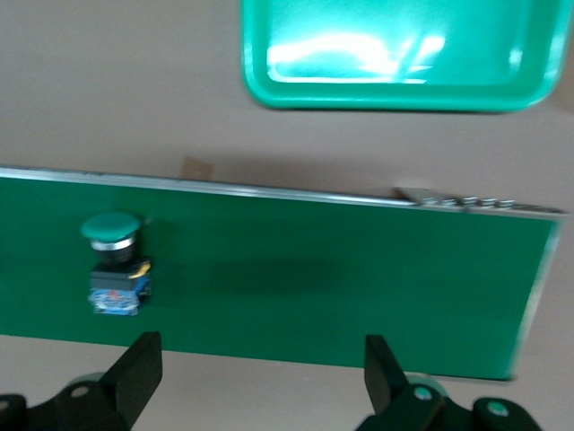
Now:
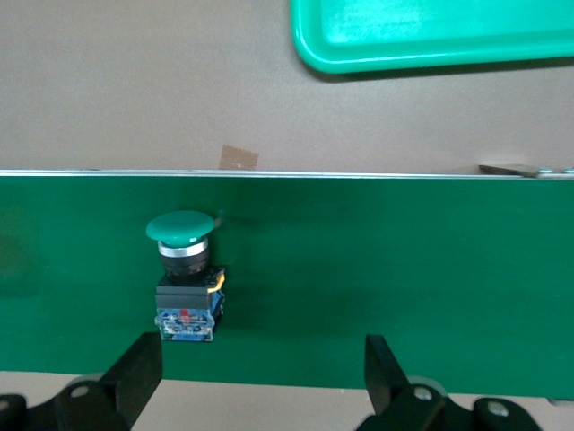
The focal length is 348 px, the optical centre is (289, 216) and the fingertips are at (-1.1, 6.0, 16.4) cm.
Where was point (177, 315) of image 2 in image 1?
[107, 294]
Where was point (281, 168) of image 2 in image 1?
[229, 179]
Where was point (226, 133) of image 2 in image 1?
[186, 146]
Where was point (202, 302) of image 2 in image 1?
[128, 285]
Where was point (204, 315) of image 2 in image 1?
[129, 295]
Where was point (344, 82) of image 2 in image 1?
[287, 112]
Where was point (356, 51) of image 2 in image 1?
[297, 90]
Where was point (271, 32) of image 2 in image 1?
[227, 65]
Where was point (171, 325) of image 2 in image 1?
[102, 302]
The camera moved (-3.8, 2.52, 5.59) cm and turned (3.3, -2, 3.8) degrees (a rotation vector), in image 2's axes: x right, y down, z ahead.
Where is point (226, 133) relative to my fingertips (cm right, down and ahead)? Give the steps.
Match in image 1: (186, 146)
Lens distortion: small
With the camera's turn undone = (186, 146) rotated by (-3.3, 2, -3.8) degrees = (196, 174)
Shift in y = 174 - 133 = 41 px
Pixels from centre = 174 - 216 = -42 px
Depth = (focal length * move down - pixels from centre * move ahead) / shift = (348 * 2.52 - (-42) * 5.59) / 41 = (876.96 - (-234.78)) / 41 = 1111.74 / 41 = 27.1 cm
Right of the camera = (x - centre x) * depth / focal length = (226 - 289) * 27.1 / 348 = -4.9 cm
Down from the camera = (y - centre y) * depth / focal length = (133 - 216) * 27.1 / 348 = -6.5 cm
From the fingertips = (right, down, depth) - fingertips = (-4.9, -6.5, 27.1) - (-1.1, 6.0, 16.4) = (-3.8, -12.5, 10.7) cm
Between the fingers? no
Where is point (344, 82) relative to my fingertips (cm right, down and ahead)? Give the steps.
Match in image 1: (287, 112)
Lens distortion: small
With the camera's turn undone = (287, 112) rotated by (-3.3, 2, -3.8) degrees = (293, 133)
Shift in x = 293 - 344 = -51 px
Pixels from centre = 293 - 289 = 4 px
Depth = (focal length * move right - pixels from centre * move ahead) / shift = (348 * (-3.8) - 4 * 5.59) / (-51) = (-1322.4 - 22.36) / (-51) = -1344.76 / (-51) = 26.4 cm
Right of the camera = (x - centre x) * depth / focal length = (344 - 289) * 26.4 / 348 = 4.2 cm
Down from the camera = (y - centre y) * depth / focal length = (82 - 216) * 26.4 / 348 = -10.2 cm
From the fingertips = (right, down, depth) - fingertips = (4.2, -10.2, 26.4) - (-1.1, 6.0, 16.4) = (5.3, -16.2, 10.0) cm
Between the fingers? no
